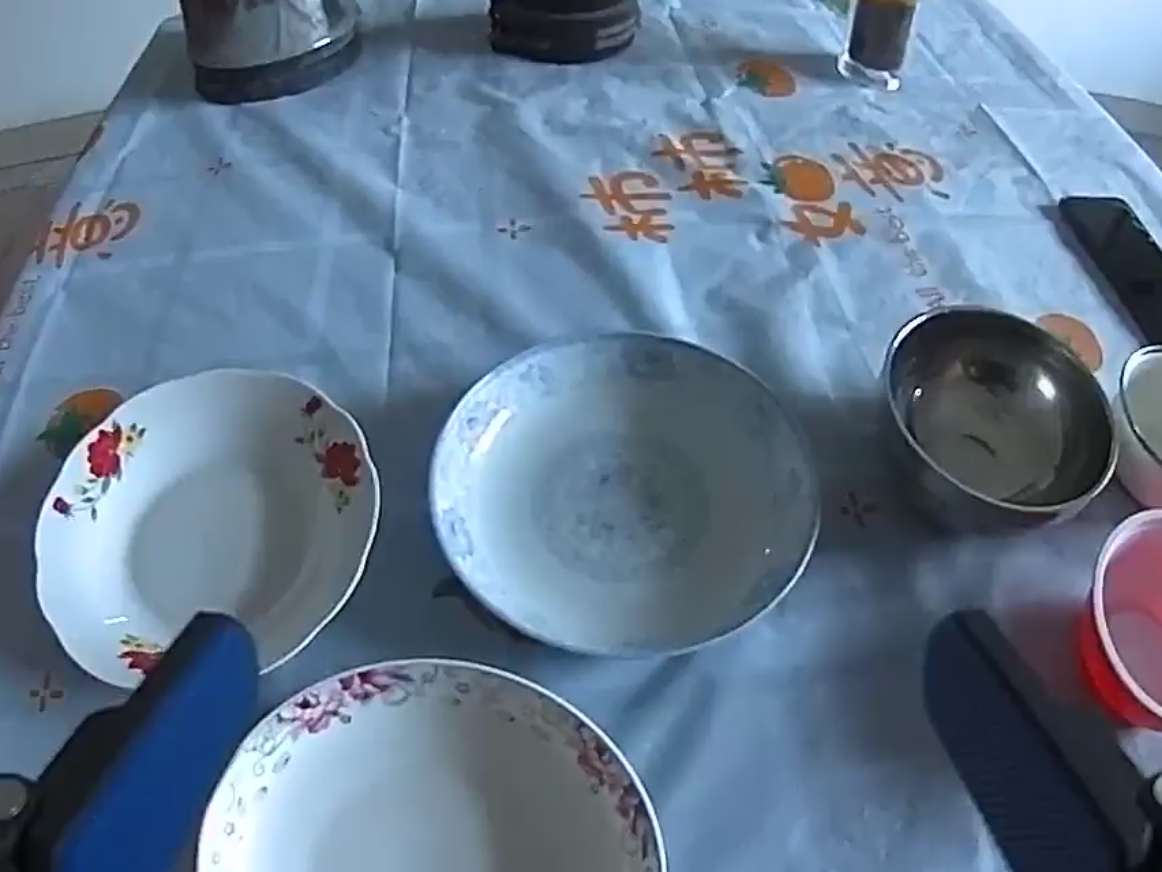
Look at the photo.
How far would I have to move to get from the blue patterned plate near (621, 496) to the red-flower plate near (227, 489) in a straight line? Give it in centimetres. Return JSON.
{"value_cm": 20.1}
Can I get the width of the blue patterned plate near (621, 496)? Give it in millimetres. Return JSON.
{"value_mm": 180}
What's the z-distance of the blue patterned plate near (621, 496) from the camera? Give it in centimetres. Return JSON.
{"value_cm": 40.2}
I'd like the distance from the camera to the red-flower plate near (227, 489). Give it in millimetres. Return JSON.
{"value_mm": 398}
